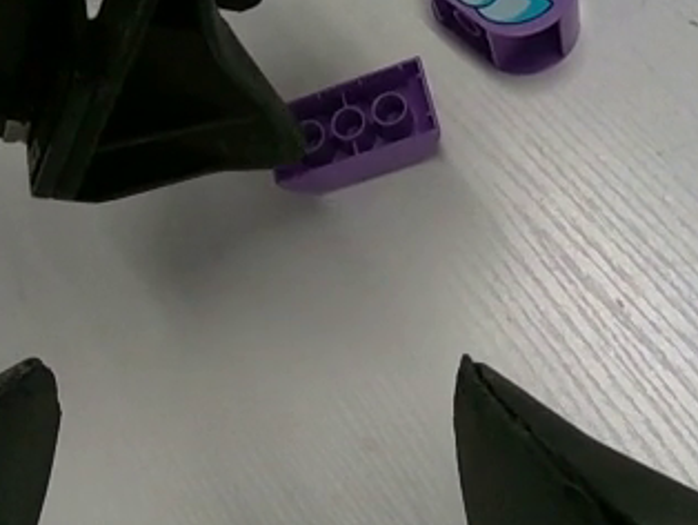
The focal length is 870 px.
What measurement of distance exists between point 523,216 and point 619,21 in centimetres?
8.2

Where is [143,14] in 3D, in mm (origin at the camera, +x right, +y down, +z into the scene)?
(-43, -52, 182)

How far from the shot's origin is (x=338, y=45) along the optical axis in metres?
0.360

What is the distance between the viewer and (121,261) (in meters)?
0.363

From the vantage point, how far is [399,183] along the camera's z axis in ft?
1.108

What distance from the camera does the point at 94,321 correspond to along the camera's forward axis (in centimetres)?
36.0

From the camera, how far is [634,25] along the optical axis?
0.327 metres

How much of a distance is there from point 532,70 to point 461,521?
16.7 centimetres

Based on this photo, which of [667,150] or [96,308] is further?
[96,308]

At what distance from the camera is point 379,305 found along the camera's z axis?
12.91 inches

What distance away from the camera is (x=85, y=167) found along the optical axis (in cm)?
22.1

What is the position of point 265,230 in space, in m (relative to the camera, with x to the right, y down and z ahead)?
(-0.034, -0.013, 0.349)

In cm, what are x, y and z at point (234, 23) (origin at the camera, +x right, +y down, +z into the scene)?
(-5.0, -10.3, 37.7)

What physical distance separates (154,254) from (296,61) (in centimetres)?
10.0

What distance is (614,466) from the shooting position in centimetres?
10.1

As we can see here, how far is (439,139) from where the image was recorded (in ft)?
1.104

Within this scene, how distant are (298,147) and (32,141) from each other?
8.0 centimetres

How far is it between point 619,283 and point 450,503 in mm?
96

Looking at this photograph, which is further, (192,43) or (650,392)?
(650,392)

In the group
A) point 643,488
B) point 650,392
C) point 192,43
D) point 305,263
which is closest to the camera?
point 643,488

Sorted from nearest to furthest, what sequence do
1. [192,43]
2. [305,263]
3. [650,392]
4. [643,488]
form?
[643,488], [192,43], [650,392], [305,263]

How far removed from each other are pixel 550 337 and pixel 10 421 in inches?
8.68

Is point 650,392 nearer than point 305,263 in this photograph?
Yes
